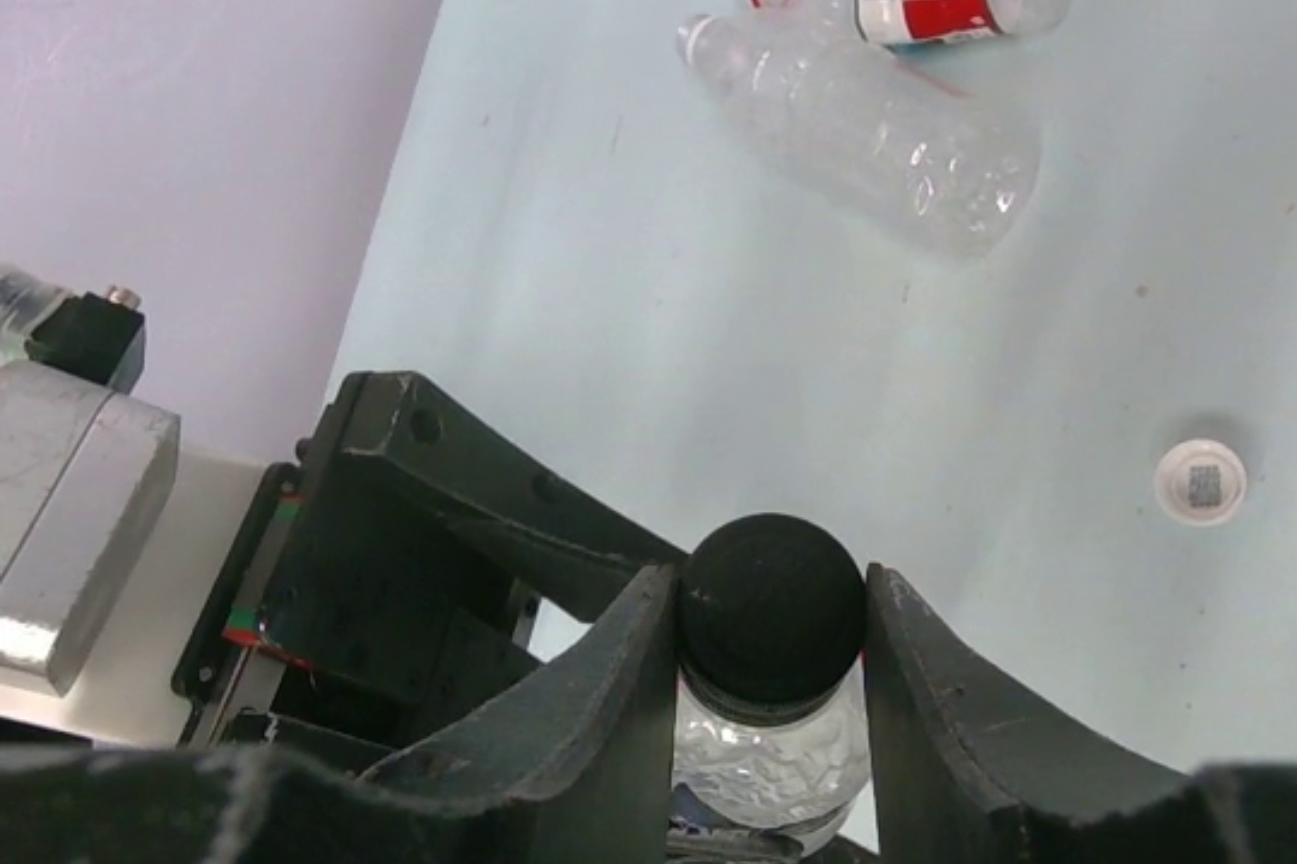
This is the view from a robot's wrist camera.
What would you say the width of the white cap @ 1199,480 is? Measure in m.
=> Close to 0.030 m.
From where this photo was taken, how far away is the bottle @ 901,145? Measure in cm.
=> About 44.1 cm from the camera.
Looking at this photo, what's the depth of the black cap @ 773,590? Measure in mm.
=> The camera is 137 mm from the black cap @ 773,590.
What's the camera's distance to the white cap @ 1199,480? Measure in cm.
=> Around 33.9 cm.
